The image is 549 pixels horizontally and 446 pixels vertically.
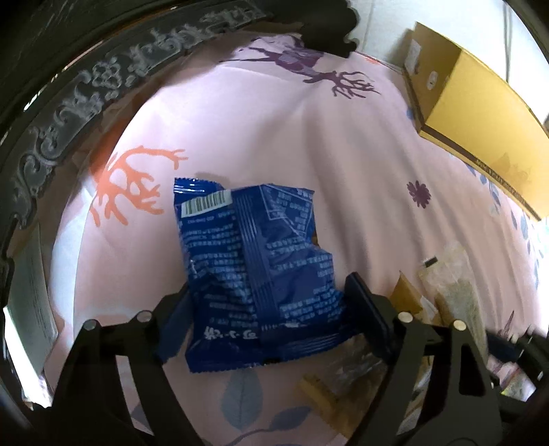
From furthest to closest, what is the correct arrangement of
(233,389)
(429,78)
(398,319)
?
(429,78)
(233,389)
(398,319)

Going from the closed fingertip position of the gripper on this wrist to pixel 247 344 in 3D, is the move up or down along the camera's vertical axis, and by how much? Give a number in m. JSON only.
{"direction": "down", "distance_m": 0.020}

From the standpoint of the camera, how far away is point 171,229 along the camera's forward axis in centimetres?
12.7

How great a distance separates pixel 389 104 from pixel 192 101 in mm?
227

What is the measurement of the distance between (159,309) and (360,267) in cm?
11.0

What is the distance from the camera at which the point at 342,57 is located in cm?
26.1

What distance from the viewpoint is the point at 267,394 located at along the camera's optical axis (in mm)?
89

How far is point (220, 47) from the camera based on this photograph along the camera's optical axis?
25.1 centimetres

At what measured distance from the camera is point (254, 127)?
0.17m

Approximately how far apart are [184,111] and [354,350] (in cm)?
24.2

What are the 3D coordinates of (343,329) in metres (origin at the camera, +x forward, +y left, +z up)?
(0.093, -0.036, -0.055)

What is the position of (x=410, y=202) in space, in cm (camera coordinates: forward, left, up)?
(13.9, -10.6, 1.4)

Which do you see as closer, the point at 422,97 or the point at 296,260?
the point at 296,260

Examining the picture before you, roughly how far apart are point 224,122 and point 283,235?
130 mm

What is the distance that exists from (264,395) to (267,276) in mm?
75

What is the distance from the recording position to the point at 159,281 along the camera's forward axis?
113 mm

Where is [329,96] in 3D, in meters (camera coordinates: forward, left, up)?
(0.194, -0.060, 0.134)

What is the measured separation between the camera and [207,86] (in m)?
0.20

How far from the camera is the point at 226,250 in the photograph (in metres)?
0.09

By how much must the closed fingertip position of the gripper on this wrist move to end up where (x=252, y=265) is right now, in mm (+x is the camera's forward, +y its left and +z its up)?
(-42, 9, 16)

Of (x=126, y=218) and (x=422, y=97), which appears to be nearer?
(x=126, y=218)

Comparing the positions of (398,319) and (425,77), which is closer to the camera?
(398,319)

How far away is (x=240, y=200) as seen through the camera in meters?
0.10

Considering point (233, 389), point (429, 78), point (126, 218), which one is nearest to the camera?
point (233, 389)

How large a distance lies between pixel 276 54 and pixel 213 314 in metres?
0.33

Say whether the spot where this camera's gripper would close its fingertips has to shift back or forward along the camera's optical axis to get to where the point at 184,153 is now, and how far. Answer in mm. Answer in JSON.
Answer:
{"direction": "forward", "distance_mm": 25}

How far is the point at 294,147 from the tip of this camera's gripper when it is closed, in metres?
0.10
